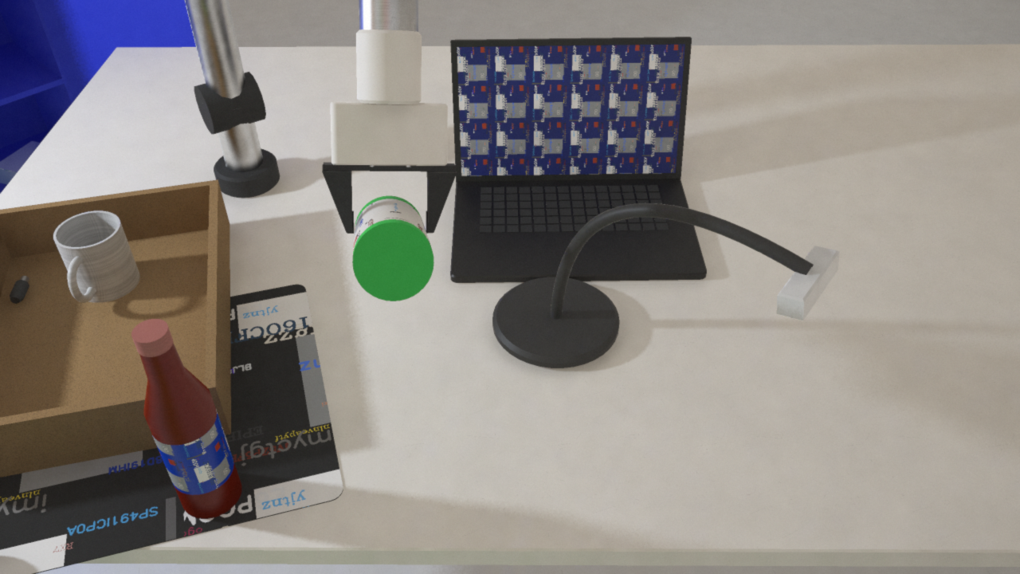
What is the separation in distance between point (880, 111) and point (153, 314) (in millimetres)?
1195

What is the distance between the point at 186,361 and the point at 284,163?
44.2 cm

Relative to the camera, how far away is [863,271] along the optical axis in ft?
3.81

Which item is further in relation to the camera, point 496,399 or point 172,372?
point 496,399

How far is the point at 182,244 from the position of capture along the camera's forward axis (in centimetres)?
120.9

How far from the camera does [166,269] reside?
3.829 feet

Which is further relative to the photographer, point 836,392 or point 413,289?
point 836,392

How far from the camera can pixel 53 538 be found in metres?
0.86

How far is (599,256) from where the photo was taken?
1170mm

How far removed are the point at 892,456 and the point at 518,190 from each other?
62.6cm

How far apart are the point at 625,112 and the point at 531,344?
0.42 metres

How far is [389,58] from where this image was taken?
0.78 meters

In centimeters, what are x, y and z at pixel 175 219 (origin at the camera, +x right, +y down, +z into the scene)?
(-46.5, -9.4, 121.3)

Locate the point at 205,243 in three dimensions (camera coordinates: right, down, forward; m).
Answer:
(-0.423, -0.060, 1.210)

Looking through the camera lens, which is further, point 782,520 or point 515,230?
point 515,230

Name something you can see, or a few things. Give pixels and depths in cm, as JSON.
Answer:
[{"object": "bottle", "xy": [186, 426], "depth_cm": 78.7}, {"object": "laptop", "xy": [570, 158], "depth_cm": 129.4}]

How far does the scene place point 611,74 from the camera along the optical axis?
1.24m

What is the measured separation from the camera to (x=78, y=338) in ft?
3.50
